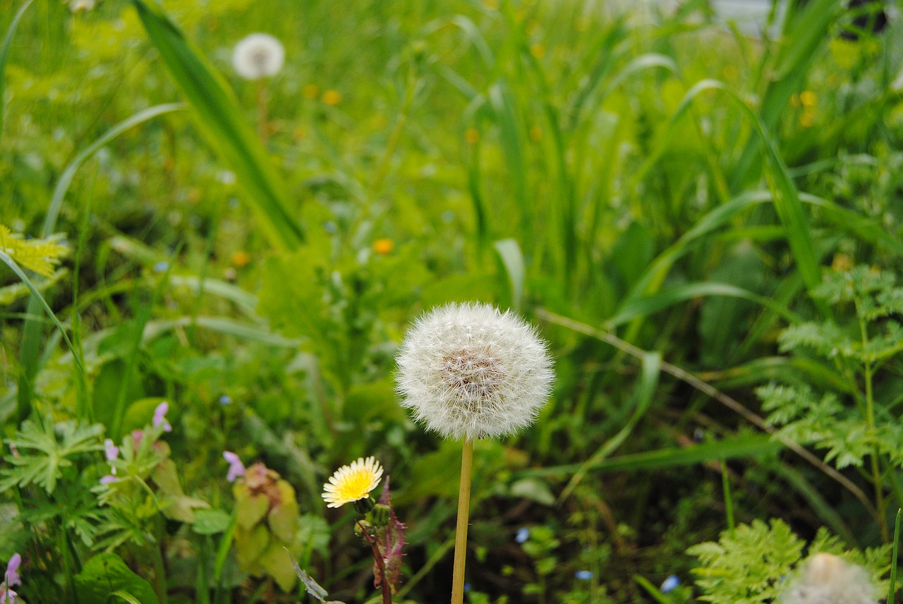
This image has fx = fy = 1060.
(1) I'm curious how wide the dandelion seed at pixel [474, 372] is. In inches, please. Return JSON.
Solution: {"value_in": 1.8}
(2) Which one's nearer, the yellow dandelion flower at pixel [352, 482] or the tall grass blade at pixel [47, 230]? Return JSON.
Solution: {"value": "yellow dandelion flower"}
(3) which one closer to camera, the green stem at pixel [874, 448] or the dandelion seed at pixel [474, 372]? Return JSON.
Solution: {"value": "dandelion seed"}
